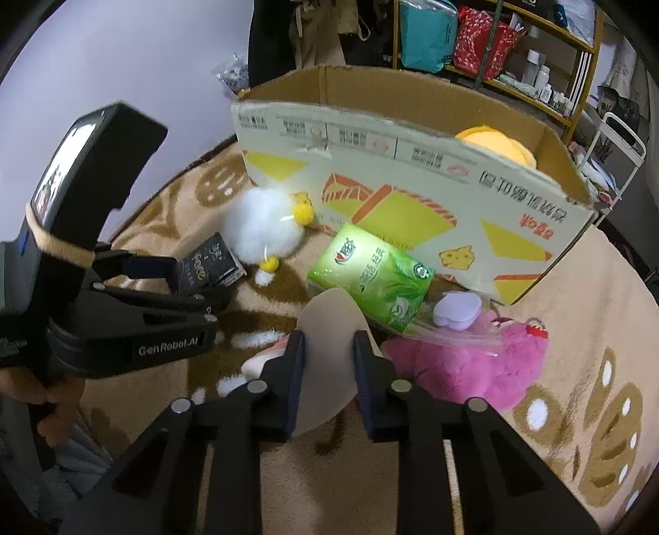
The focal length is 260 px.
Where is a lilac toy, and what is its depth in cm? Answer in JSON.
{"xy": [457, 310], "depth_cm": 14.1}
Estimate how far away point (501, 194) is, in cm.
10.5
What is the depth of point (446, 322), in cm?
13.8
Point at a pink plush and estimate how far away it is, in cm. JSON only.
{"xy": [465, 366], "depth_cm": 11.9}
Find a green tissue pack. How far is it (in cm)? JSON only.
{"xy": [370, 275], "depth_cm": 15.9}
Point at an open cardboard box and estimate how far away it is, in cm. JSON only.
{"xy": [412, 185], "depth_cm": 13.2}
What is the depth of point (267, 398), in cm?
7.4
